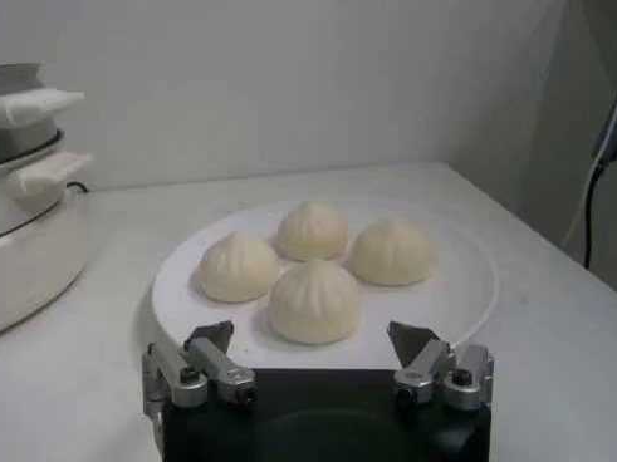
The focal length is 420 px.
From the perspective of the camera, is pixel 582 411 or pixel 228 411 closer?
pixel 228 411

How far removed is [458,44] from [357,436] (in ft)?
2.298

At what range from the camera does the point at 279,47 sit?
65.2cm

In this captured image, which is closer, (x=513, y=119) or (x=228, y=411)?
(x=228, y=411)

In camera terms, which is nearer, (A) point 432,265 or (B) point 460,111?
(A) point 432,265

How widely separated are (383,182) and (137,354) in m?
0.447

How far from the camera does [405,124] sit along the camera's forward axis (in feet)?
2.380

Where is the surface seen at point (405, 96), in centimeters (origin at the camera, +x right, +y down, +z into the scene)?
(16.1, -22.6, 70.5)

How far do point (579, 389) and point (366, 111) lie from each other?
0.532m

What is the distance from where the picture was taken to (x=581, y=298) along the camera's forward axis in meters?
0.367

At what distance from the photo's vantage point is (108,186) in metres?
0.703

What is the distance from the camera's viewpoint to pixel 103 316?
1.284ft

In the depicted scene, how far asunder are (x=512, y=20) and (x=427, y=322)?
58.1cm

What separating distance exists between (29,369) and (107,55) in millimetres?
495

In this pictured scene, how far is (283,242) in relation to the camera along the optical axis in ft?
1.424

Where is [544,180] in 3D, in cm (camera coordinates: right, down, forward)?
(45.0, -9.7, 81.0)

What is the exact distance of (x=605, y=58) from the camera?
73.0cm

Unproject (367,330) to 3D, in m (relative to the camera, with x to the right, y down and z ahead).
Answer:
(0.048, 0.082, 0.343)

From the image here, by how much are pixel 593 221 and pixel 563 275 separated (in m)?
0.601

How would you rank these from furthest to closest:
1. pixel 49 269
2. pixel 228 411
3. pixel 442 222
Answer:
pixel 442 222 > pixel 49 269 > pixel 228 411

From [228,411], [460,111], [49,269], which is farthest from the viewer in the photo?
[460,111]

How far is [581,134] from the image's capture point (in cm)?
78.0

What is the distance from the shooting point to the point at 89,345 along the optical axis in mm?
354
